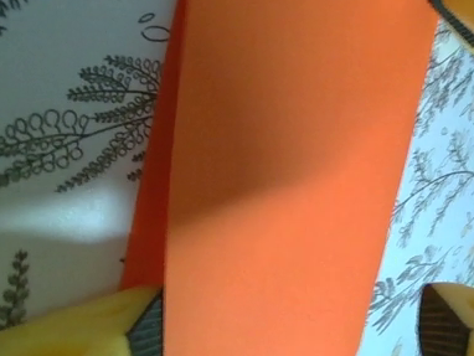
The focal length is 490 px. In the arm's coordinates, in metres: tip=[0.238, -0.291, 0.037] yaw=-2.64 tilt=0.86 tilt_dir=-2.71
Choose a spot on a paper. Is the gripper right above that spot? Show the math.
Paper: pixel (286, 139)
Spot straight below the gripper: (221, 253)
Gap right in the image: about 0.021 m
Gap up in the image: about 0.020 m
Image right, in the arm's axes = (cos(yaw), sin(yaw)) = (cos(-2.64), sin(-2.64)) = (-0.877, -0.481)
Image up, in the arm's axes = (-sin(yaw), cos(yaw)) = (0.481, -0.877)
Move = gap right * image right + gap up * image up = 0.021 * (-0.877, -0.481) + 0.020 * (0.481, -0.877) = (-0.009, -0.028) m
New position = tip + move = (0.238, -0.291) + (-0.009, -0.028) = (0.229, -0.319) m
Length of the move = sqrt((-0.009)^2 + (-0.028)^2) = 0.029 m
Lined up (within 0.02 m)? 0.029 >= 0.02, so no
